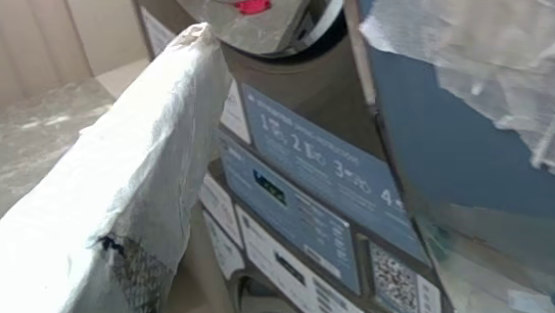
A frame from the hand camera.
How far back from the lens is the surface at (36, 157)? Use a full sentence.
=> Seen from the camera, the surface at (36, 157) lies at a depth of 1.36 meters.
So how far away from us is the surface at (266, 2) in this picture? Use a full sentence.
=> The estimated depth of the surface at (266, 2) from the camera is 0.60 meters.
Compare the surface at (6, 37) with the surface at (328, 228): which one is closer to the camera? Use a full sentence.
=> Between the surface at (328, 228) and the surface at (6, 37), the nearer to the camera turns out to be the surface at (328, 228).
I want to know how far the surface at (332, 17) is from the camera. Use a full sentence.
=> The distance from the camera to the surface at (332, 17) comes out to 0.50 meters.
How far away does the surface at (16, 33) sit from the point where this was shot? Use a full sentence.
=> The surface at (16, 33) sits 1.50 meters from the camera.
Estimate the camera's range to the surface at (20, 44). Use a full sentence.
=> From the lens, the surface at (20, 44) is about 1.52 meters away.
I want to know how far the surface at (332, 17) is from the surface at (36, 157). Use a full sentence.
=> Between the surface at (332, 17) and the surface at (36, 157), the distance is 0.99 meters.
